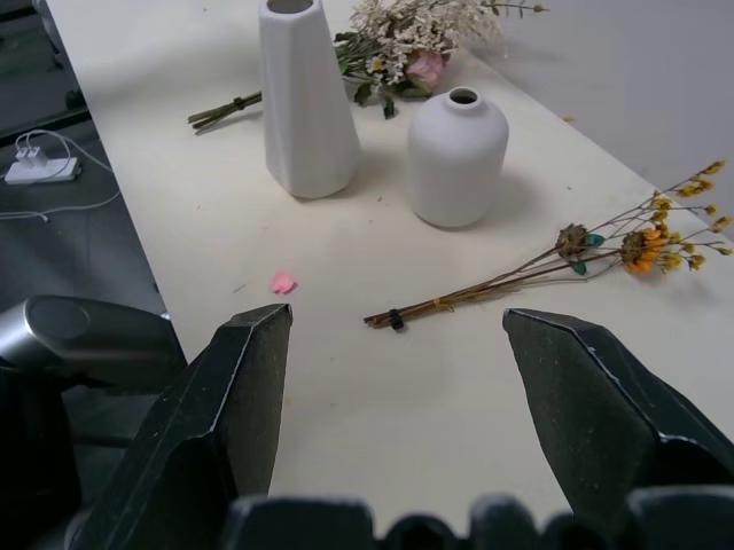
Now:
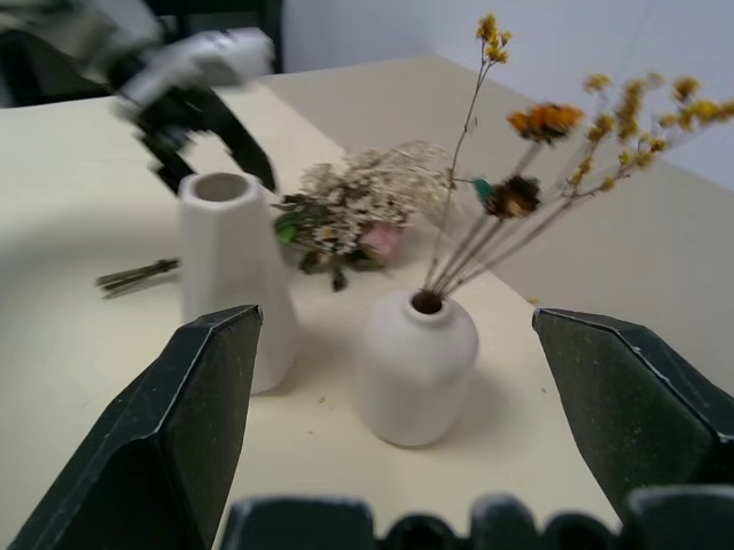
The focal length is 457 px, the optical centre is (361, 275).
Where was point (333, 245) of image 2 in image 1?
[383, 76]
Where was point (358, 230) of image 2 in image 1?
[405, 60]
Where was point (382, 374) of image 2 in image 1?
[428, 160]
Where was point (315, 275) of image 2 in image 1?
[369, 107]
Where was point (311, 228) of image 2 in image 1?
[363, 61]
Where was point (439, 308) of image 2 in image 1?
[475, 100]
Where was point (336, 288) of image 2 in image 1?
[387, 115]
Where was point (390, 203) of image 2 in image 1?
[434, 31]
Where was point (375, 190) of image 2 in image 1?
[420, 19]
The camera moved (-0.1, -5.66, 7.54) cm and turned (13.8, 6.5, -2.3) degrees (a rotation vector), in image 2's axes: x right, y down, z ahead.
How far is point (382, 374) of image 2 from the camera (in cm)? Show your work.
Same point in image 1: (428, 160)
Lens distortion: small
Corrected for the turn = (428, 160) rotated by (-13.8, -6.5, 2.3) degrees = (376, 275)
Disparity in y = 275 - 374 = -99 px
Pixels from centre = 275 - 275 = 0 px
Depth = (focal length * move down - pixels from centre * move ahead) / disparity = (457 * (-5.66) - 0 * 7.54) / (-99) = (-2586.62 - 0) / (-99) = -2586.62 / (-99) = 26.1 cm
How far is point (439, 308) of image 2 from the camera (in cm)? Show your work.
Same point in image 1: (475, 100)
Lens distortion: small
Corrected for the turn = (475, 100) rotated by (-13.8, -6.5, 2.3) degrees = (420, 223)
Disparity in y = 223 - 308 = -85 px
Pixels from centre = 223 - 275 = -52 px
Depth = (focal length * move down - pixels from centre * move ahead) / disparity = (457 * (-5.66) - (-52) * 7.54) / (-85) = (-2586.62 - (-392.08)) / (-85) = -2194.54 / (-85) = 25.8 cm
